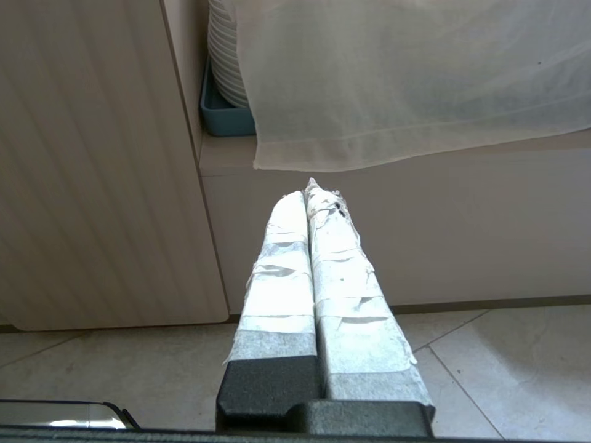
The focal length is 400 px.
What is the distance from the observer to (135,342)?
761mm

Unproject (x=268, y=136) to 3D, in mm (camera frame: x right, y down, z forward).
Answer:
(-36, -109, 511)

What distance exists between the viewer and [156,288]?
2.143 feet

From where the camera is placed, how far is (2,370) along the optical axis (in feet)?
2.37

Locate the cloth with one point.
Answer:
(450, 80)

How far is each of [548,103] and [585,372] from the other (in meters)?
0.52

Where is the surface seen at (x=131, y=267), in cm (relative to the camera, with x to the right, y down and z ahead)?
(-25.6, 7.2, 60.5)

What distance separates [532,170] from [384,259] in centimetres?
24.5

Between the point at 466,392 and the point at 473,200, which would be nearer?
the point at 473,200

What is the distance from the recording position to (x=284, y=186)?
0.52 meters

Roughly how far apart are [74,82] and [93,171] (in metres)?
0.12

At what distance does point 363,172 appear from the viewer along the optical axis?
515 mm

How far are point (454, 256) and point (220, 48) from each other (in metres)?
0.48

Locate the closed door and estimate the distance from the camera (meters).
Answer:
(32, 154), 0.443 meters

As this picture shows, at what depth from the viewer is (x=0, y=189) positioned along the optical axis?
1.559ft

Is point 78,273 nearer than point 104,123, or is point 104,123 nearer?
point 104,123

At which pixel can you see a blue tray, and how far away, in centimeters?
(223, 117), 50.9 centimeters

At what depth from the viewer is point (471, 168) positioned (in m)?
0.52

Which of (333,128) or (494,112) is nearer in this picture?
(333,128)

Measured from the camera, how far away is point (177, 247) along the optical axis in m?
0.58
